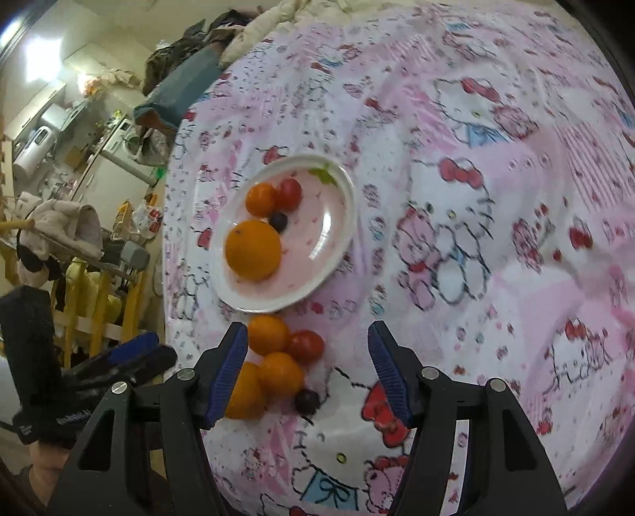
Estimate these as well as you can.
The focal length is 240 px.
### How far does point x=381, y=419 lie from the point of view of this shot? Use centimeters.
Its depth is about 14.7 cm.

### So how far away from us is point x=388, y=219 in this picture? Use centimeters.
Maybe 21.4 cm.

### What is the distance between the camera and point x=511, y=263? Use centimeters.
Close to 15.0 cm.

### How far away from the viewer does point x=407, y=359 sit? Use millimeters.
I'd estimate 83 mm.

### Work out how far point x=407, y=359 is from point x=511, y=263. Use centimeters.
Estimated: 14.9 cm.

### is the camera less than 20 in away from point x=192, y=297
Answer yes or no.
yes

